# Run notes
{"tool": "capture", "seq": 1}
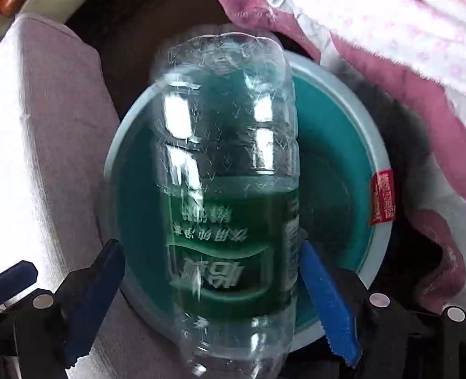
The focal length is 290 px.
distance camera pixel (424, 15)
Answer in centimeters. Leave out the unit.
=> 9.8
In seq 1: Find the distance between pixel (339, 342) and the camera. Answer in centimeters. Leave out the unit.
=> 7.9
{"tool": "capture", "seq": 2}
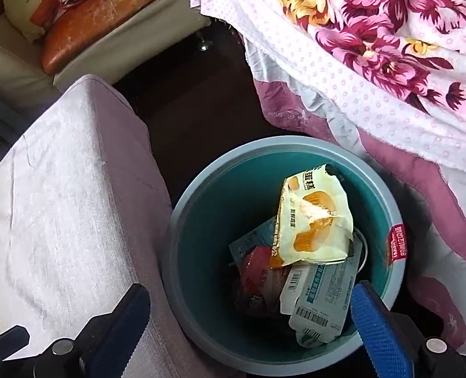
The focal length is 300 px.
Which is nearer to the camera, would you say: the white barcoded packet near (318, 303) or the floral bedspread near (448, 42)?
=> floral bedspread
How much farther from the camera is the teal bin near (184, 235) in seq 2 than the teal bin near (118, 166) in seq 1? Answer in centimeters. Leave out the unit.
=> 6.9
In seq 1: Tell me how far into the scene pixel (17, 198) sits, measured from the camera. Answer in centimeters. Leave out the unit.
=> 21.2
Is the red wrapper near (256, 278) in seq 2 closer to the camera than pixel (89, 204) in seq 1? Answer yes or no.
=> No
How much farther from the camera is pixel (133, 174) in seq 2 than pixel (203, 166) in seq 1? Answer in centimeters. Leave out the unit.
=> 26.3
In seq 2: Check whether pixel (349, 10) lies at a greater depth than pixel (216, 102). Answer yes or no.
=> No
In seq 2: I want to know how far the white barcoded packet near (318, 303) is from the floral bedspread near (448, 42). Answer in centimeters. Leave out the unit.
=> 27.2
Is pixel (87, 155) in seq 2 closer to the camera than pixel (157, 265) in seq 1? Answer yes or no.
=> No
